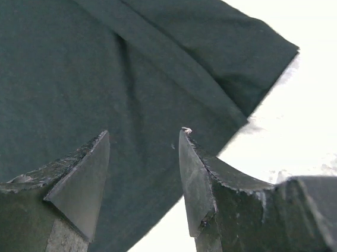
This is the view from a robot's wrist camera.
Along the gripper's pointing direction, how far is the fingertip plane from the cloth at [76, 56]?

14.0 centimeters

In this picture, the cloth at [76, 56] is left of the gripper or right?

Left

